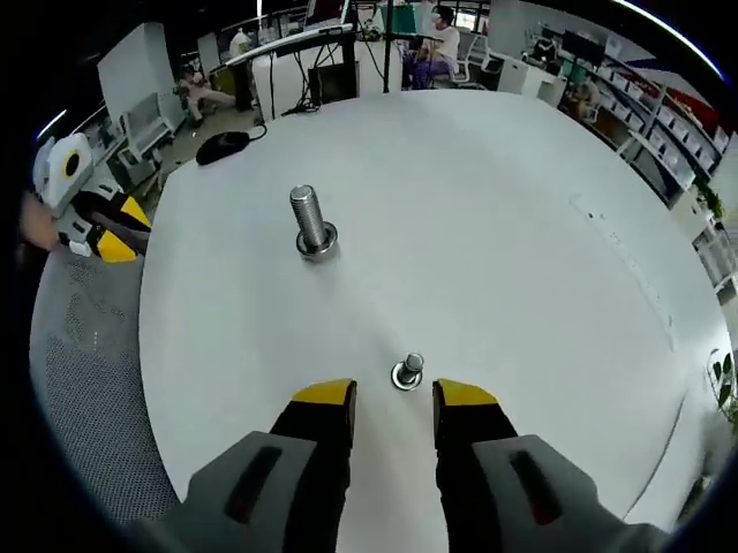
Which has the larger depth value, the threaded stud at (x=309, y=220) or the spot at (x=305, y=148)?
The spot at (x=305, y=148) is further away.
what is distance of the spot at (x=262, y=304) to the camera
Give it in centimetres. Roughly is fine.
About 19 cm from the camera.
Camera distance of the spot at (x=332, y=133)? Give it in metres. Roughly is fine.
0.34 m from the camera.
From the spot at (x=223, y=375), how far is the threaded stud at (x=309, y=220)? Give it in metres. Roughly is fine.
Straight line: 0.14 m.
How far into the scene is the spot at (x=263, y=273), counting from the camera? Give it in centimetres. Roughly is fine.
Estimated at 20 cm.
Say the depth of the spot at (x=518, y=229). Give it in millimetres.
The depth is 232 mm.
